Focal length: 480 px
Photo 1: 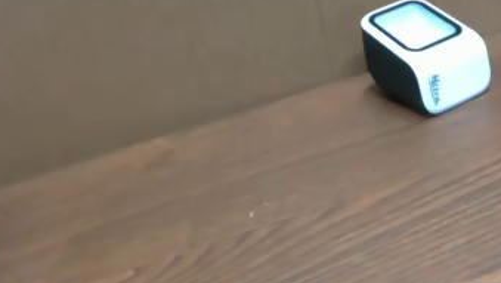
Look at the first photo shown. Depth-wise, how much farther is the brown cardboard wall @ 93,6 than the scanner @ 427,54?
87 mm.

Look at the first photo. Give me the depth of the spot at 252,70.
608 mm.

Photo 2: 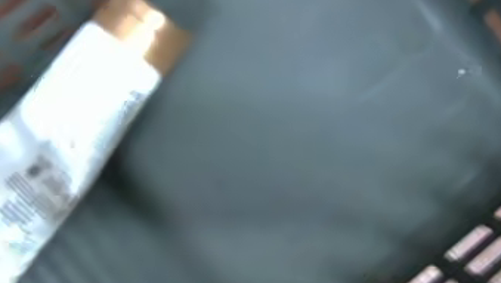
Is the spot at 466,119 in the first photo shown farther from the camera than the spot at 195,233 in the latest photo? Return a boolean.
True

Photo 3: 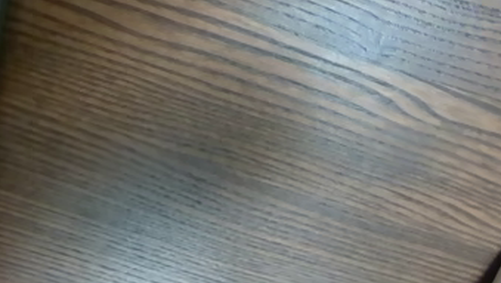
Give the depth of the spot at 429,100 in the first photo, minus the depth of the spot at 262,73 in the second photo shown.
175 mm.

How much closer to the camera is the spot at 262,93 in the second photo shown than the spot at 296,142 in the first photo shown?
217 mm.

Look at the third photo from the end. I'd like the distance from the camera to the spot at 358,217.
379 mm.

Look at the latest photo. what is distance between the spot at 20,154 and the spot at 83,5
77 mm.

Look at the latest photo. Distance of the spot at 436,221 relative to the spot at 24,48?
219 mm.

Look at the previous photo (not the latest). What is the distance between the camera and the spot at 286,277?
289 mm.

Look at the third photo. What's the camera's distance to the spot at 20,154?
231 mm.

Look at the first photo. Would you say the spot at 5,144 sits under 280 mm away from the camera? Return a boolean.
False

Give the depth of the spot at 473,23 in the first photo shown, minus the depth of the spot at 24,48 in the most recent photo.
400 mm.

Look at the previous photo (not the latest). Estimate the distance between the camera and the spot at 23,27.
253 mm.

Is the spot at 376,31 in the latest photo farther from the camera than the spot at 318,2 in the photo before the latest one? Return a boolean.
False

